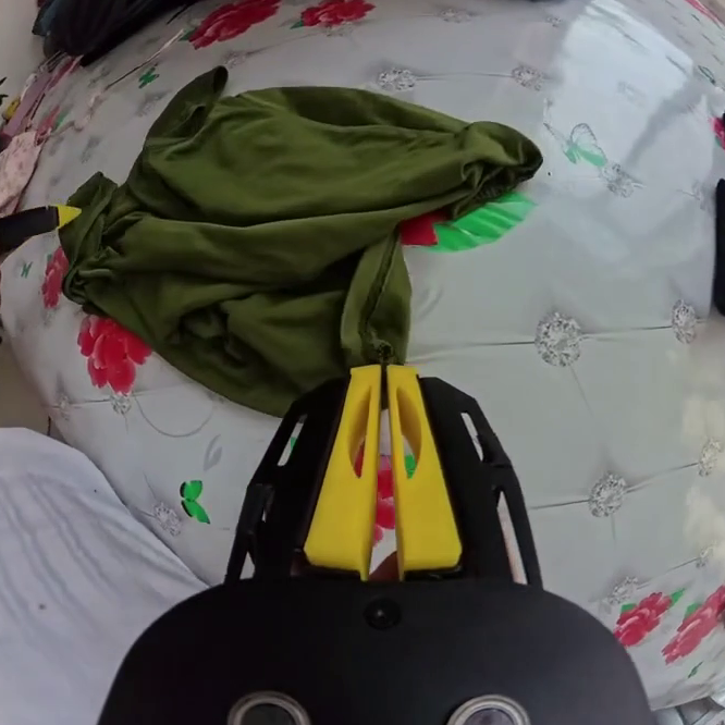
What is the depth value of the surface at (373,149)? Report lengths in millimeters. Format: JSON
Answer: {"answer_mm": 208}
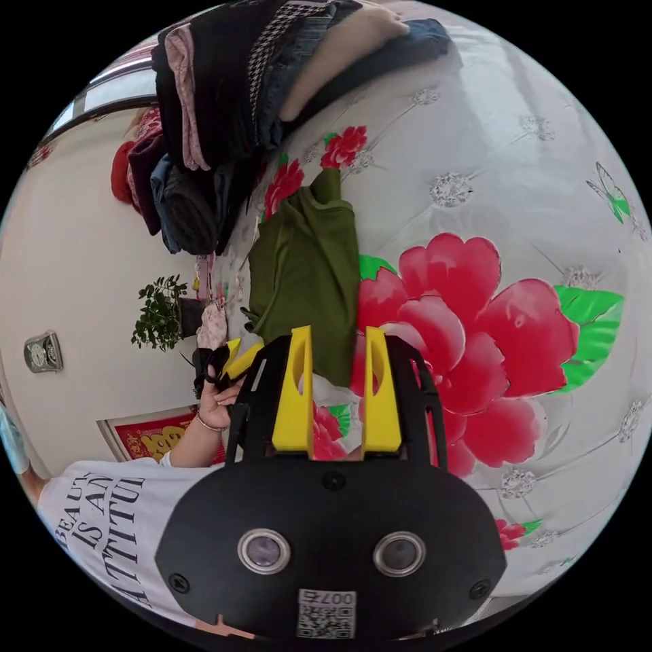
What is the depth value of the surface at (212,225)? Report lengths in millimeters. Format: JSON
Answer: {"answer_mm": 565}
